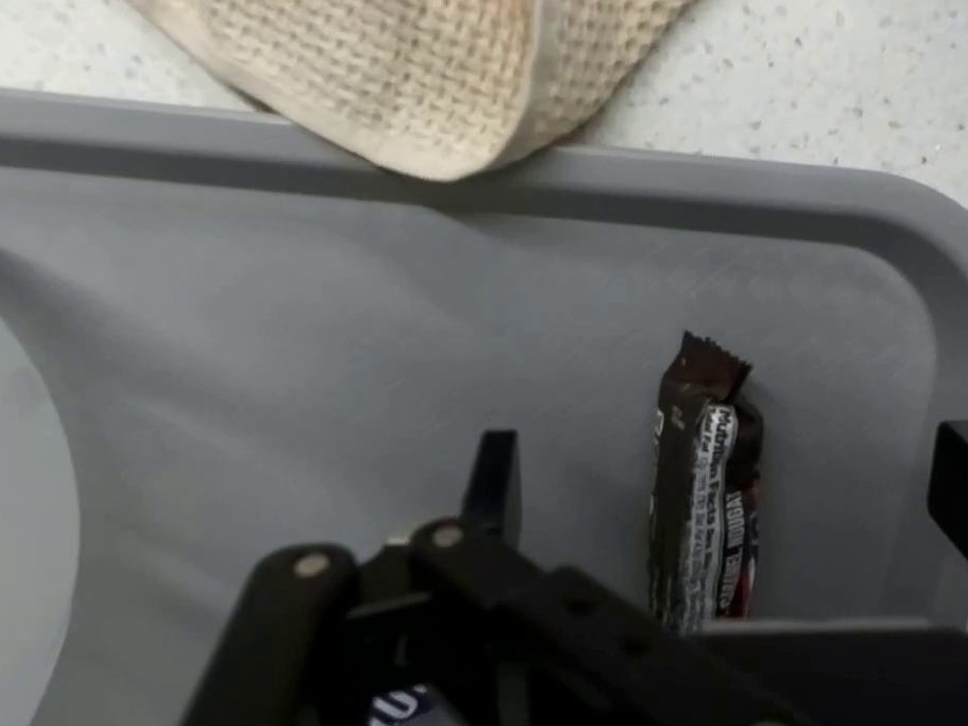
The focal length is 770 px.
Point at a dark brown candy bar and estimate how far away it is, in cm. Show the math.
Pixel: (707, 496)
Opposite edges: (653, 480), (757, 486)
Span in the image = √((757 - 653)² + (486 - 480)²) = 104 px
Physical span ≈ 2.9 cm
Depth = focal length × physical span / span in the image = 770 × 2.9 / 104 = 21.5 cm
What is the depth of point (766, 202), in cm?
19.7
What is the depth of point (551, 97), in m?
0.17
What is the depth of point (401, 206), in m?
0.21
